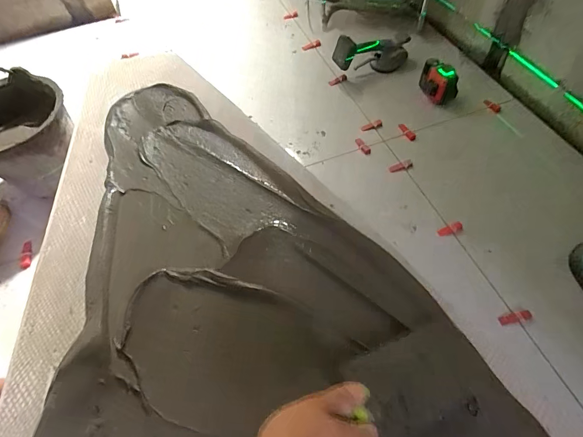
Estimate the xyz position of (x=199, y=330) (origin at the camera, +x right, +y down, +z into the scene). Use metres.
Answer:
(-0.129, 0.157, 0.483)

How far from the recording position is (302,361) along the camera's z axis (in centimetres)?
44.5

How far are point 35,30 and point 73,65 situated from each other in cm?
19.6

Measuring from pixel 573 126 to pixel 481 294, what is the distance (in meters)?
0.694

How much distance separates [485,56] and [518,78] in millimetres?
174

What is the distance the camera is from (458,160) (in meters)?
1.074

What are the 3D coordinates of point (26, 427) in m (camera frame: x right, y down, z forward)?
(-0.333, 0.263, 0.433)

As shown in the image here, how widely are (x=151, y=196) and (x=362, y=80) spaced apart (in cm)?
107.2

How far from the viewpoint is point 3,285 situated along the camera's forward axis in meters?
0.942

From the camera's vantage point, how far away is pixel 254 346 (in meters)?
0.460

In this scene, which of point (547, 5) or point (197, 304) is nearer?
point (197, 304)

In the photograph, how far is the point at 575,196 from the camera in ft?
3.044

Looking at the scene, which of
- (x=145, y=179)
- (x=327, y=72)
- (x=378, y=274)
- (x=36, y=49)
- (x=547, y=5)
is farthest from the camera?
(x=36, y=49)

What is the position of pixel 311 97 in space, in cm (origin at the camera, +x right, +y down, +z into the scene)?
(7.7, -47.1, 133.8)

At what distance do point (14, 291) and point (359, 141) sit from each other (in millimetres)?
1108

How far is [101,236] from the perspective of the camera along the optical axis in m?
0.556

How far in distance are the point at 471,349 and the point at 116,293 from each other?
0.498 metres

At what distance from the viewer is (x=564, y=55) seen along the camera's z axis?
1078mm

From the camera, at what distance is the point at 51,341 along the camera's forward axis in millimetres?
488

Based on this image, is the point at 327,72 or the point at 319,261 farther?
the point at 327,72

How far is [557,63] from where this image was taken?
3.634 feet

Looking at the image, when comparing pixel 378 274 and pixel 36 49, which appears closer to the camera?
pixel 378 274

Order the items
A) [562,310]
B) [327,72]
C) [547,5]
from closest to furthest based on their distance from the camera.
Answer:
[562,310] < [547,5] < [327,72]
